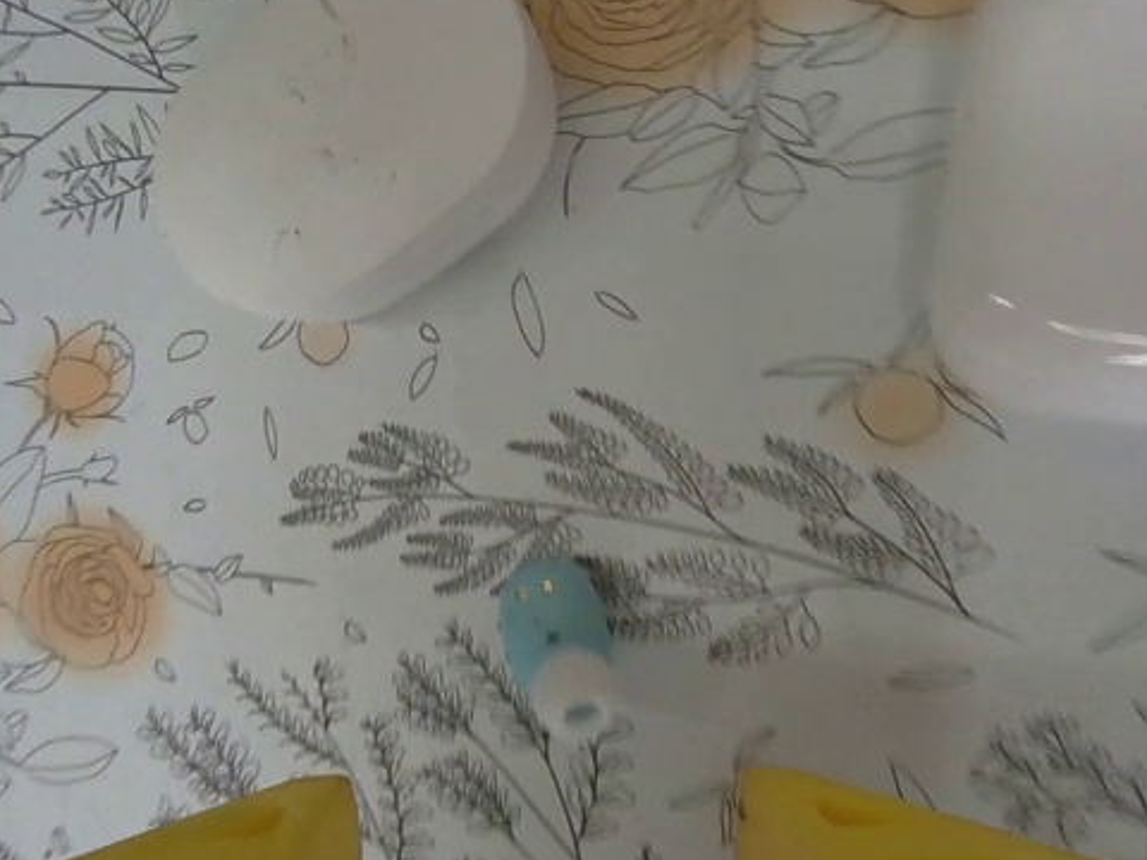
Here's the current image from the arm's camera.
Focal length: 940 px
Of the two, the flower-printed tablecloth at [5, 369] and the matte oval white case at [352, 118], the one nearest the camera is the matte oval white case.
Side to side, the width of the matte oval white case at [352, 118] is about 6cm.
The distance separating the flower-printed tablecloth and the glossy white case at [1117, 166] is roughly 18cm.
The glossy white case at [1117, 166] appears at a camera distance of 11cm.
